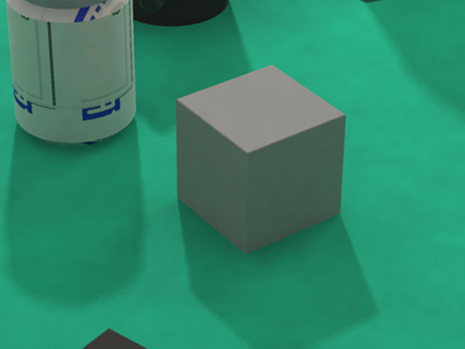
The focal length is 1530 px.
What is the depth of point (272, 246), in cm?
71.0
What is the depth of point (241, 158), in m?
0.68
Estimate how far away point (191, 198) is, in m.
0.73
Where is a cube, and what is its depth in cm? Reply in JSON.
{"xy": [259, 157], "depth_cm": 67.9}
